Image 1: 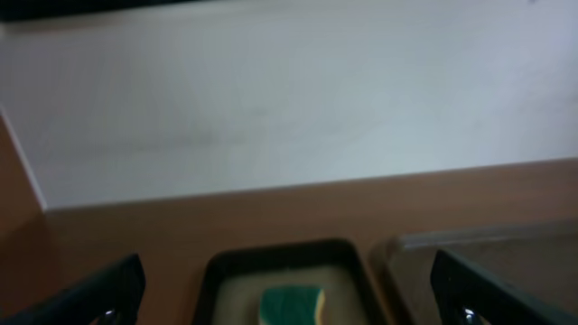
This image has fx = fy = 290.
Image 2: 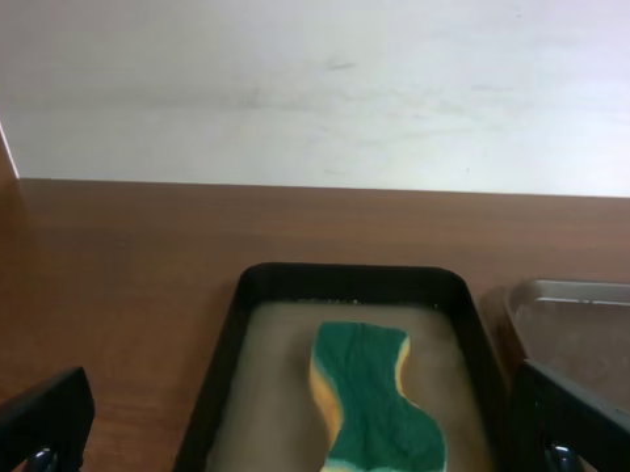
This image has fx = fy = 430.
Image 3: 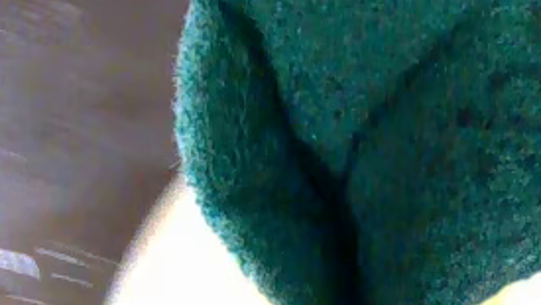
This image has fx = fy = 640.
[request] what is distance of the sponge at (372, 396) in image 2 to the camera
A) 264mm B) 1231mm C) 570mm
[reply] A
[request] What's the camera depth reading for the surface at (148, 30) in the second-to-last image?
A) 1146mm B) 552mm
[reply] B
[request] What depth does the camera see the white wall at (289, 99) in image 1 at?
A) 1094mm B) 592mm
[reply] B
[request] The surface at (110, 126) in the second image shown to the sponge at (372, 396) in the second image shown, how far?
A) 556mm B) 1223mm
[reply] A
